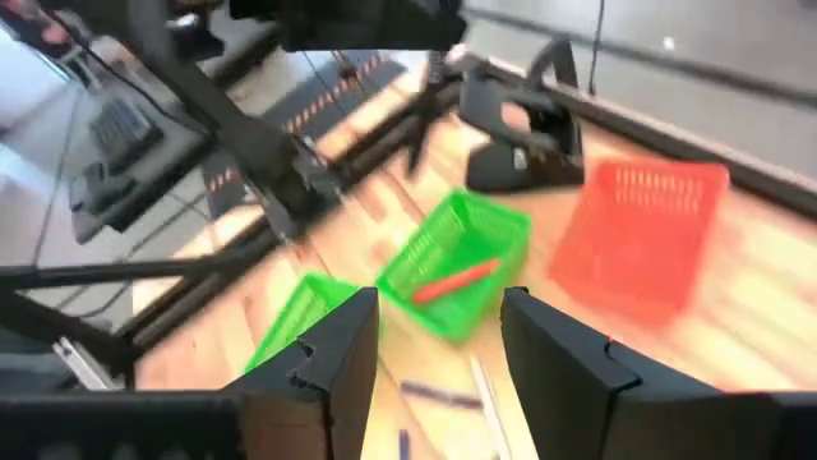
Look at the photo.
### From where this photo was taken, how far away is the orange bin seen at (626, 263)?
0.409 meters

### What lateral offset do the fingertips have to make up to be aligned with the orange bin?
0.208 meters to the right

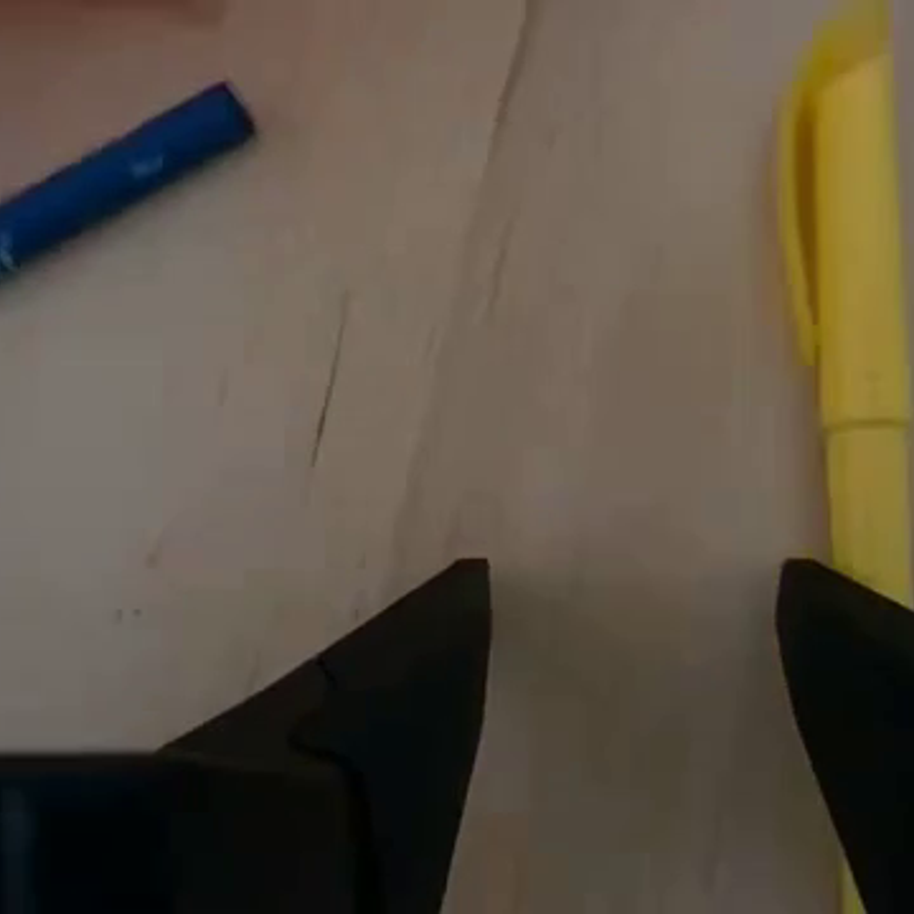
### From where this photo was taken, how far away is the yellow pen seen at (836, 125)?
0.115 meters

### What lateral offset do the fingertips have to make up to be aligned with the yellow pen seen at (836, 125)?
0.027 meters to the right

